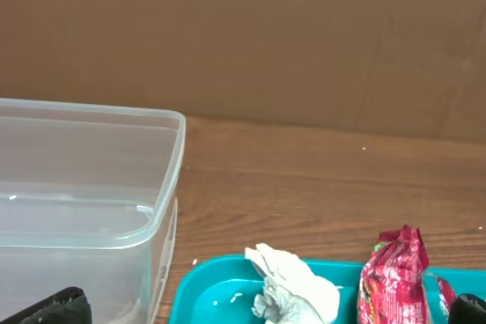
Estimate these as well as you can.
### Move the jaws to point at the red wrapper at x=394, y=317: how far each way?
Move 0.094 m right and 0.149 m down.

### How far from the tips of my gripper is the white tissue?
0.174 m, roughly.

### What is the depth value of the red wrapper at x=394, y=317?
It's 0.283 m away.

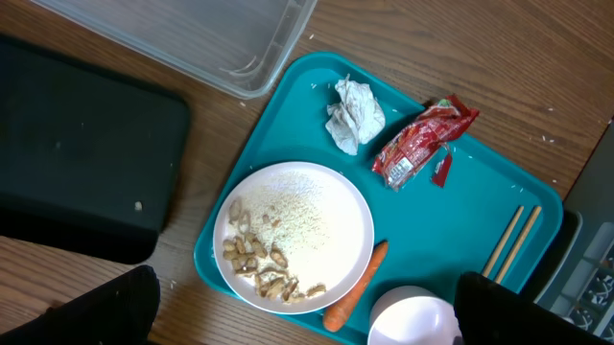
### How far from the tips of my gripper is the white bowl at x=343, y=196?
0.275 m, roughly.

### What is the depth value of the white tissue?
It's 0.328 m away.

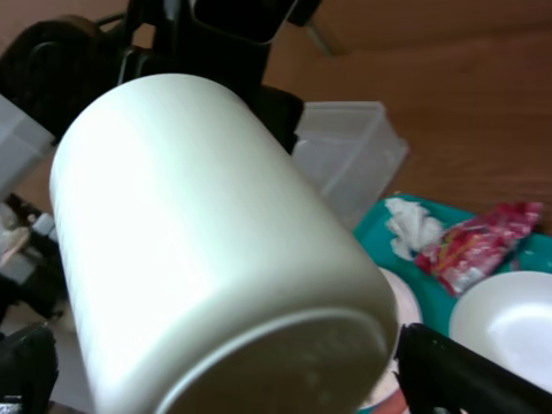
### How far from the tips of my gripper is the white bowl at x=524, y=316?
0.392 m, roughly.

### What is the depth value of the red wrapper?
It's 0.422 m away.

